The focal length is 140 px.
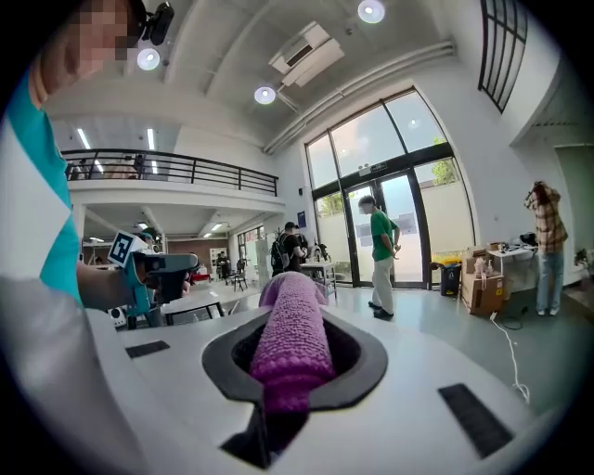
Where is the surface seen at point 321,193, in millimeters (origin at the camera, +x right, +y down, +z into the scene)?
(610, -1198, 3819)

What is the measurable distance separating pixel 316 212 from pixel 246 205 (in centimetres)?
197.7

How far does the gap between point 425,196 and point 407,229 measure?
76.0 cm

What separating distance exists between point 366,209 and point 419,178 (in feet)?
5.44

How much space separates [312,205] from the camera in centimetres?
396.1

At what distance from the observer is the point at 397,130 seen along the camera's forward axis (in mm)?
2276

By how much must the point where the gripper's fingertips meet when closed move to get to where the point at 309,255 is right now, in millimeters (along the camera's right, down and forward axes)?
(243, 437, 3310)

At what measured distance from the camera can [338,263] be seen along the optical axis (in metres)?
3.60

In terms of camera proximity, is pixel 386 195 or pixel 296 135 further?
pixel 296 135

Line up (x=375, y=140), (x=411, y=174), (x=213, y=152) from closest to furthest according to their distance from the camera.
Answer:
(x=411, y=174), (x=375, y=140), (x=213, y=152)

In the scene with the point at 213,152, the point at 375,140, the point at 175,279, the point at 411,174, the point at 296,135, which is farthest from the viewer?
the point at 296,135

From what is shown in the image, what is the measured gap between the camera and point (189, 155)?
106.97 inches

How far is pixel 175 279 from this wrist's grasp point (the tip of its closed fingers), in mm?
286

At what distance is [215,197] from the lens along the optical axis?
119.29 inches

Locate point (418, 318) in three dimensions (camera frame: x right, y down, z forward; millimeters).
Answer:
(1637, 1151, 1418)

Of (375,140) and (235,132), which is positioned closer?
(375,140)

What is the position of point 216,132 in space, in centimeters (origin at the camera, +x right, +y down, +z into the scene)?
(-245.4, -306.1, 319.5)

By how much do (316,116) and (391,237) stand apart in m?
3.87

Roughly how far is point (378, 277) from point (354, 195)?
2166mm

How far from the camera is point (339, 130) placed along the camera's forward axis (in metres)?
3.35

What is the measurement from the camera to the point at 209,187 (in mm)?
2865

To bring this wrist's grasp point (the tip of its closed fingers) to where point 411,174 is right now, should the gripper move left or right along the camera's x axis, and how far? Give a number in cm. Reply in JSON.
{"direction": "right", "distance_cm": 226.9}

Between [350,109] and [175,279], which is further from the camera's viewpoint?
[350,109]

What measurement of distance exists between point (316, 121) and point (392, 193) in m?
2.95

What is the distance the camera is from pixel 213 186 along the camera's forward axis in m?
2.94

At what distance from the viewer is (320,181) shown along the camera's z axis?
3.91 metres

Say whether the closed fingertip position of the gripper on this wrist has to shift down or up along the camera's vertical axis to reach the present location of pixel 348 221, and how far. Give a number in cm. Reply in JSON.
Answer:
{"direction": "up", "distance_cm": 41.0}
